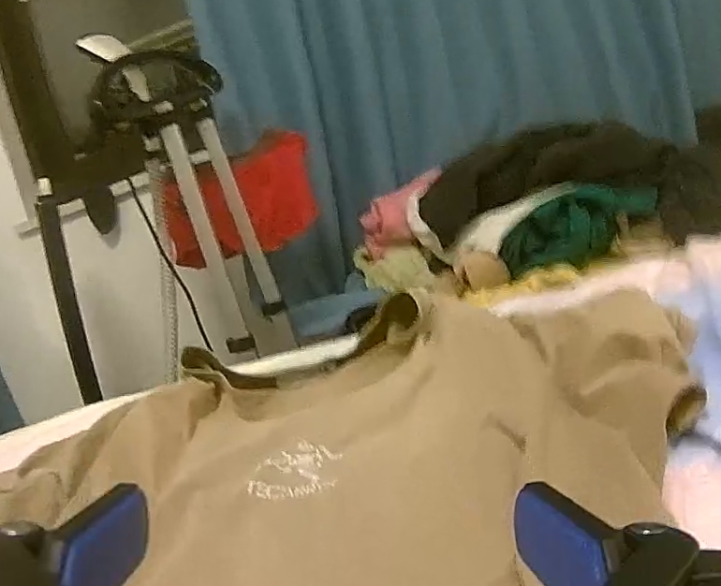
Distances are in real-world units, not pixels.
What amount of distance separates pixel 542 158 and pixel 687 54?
2.255 feet

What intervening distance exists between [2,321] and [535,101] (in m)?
1.562

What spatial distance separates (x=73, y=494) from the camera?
0.515 metres

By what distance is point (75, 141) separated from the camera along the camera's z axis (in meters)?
1.826

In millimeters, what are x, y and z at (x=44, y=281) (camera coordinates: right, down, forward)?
(-875, -40, 1796)

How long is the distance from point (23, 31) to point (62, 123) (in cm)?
30.7

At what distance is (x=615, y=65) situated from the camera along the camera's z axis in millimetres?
1548

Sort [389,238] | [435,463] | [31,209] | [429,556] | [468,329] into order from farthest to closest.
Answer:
[31,209]
[389,238]
[468,329]
[435,463]
[429,556]

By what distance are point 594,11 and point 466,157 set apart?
594 mm

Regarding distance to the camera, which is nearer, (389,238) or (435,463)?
(435,463)

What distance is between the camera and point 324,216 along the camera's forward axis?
1.612 metres

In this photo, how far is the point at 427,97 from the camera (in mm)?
1599

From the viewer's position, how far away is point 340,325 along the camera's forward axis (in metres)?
1.421

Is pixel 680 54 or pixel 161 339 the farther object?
pixel 161 339

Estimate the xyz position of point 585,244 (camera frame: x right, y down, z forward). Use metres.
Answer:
(0.403, -0.089, 1.202)

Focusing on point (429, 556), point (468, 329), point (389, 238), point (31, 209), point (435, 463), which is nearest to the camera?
point (429, 556)

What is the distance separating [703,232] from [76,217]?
59.40 inches

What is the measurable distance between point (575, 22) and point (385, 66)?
47.5cm

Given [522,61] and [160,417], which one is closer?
[160,417]

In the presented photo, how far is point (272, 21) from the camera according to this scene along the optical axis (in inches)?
60.29

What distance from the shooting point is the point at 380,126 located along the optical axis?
1612mm

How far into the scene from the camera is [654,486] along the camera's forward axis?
33.5cm

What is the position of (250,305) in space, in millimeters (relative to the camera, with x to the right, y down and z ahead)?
(-203, 22, 1278)
